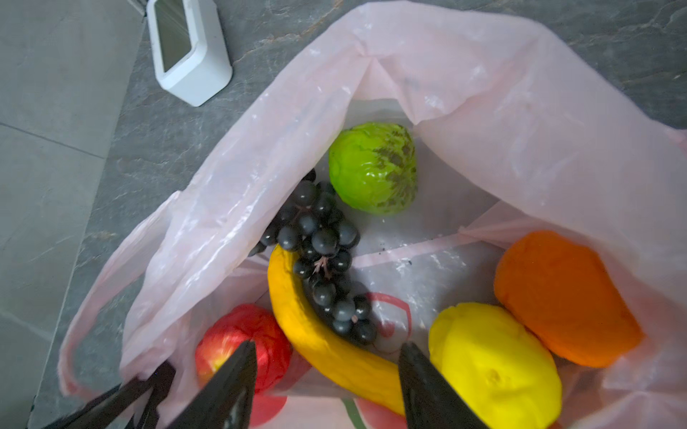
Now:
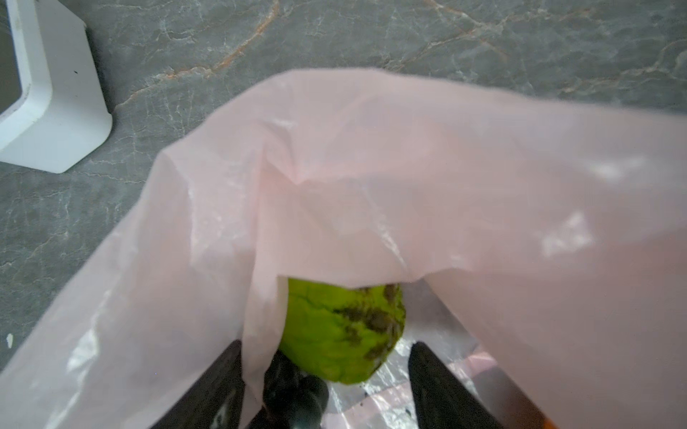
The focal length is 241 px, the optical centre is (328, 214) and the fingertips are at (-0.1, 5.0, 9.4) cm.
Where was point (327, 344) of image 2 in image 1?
[364, 173]
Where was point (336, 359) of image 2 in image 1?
[369, 181]
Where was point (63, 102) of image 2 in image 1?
[210, 55]
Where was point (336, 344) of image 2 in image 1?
[371, 168]
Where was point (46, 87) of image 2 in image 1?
[204, 44]
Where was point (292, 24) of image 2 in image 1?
[360, 0]
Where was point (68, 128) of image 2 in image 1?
[210, 72]
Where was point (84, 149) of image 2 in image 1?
[214, 90]
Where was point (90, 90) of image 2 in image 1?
[221, 50]
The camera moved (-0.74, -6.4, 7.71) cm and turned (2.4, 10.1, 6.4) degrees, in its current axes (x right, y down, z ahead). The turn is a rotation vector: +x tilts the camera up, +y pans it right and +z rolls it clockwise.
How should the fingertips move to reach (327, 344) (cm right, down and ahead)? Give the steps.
Match in image 1: (364, 173)
Lens distortion: small
Without the rotation = (364, 173) rotated by (-2.4, -10.1, -6.4) degrees = (317, 182)
Disparity in y = 182 − 344 = -162 px
Pixels from centre = 182 − 214 = -32 px
Depth = (focal length × move down − pixels from centre × move ahead) / disparity = (241 × (-6.4) − (-32) × 7.71) / (-162) = (-1542.4 − (-246.72)) / (-162) = -1295.68 / (-162) = 8.0 cm
Right of the camera ≈ 0.0 cm
Down from the camera ≈ 4.0 cm
Offset = (right, down, depth) − fingertips = (0.0, 4.0, 8.0) − (-0.1, 5.0, 9.4) = (0.1, -1.0, -1.4) cm
Is that point where the fingertips would close? maybe
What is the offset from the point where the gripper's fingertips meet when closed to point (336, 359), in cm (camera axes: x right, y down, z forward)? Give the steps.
Match in image 1: (369, 181)
Lens distortion: small
Without the rotation = (369, 181) rotated by (-2.4, -10.1, -6.4) degrees = (323, 190)
Disparity in y = 190 − 359 = -169 px
Pixels from centre = 190 − 214 = -24 px
Depth = (focal length × move down − pixels from centre × move ahead) / disparity = (241 × (-6.4) − (-24) × 7.71) / (-169) = (-1542.4 − (-185.04)) / (-169) = -1357.36 / (-169) = 8.0 cm
Right of the camera ≈ 0.3 cm
Down from the camera ≈ 4.5 cm
Offset = (right, down, depth) − fingertips = (0.3, 4.5, 8.0) − (-0.1, 5.0, 9.4) = (0.4, -0.5, -1.4) cm
Is that point where the fingertips would close? maybe
